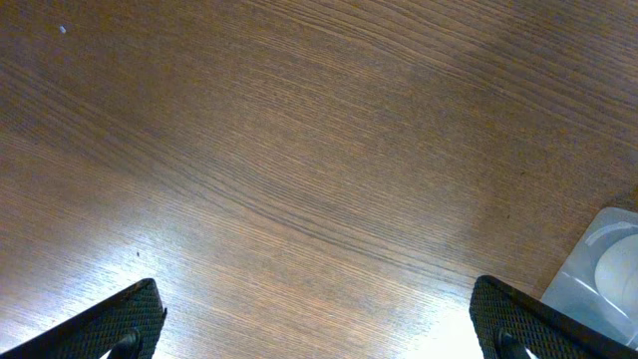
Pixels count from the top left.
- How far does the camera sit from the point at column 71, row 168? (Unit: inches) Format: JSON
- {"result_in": 11.4}
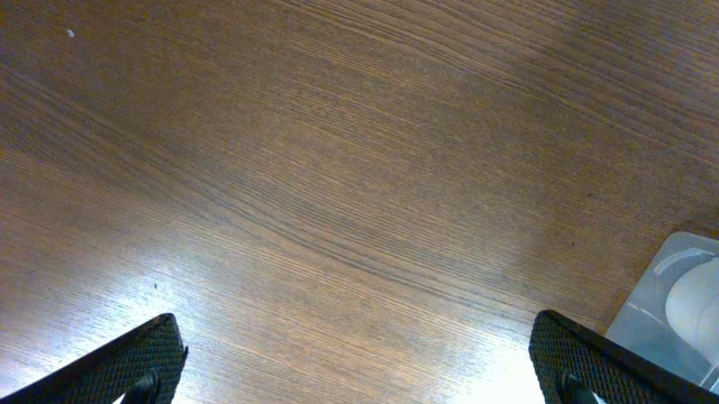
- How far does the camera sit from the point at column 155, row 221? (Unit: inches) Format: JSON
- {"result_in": 11.4}
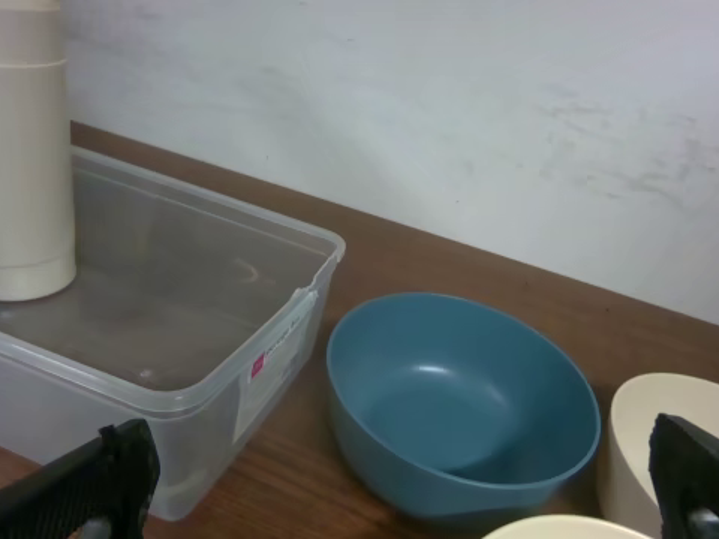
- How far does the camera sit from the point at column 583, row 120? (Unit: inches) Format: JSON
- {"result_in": 20.7}
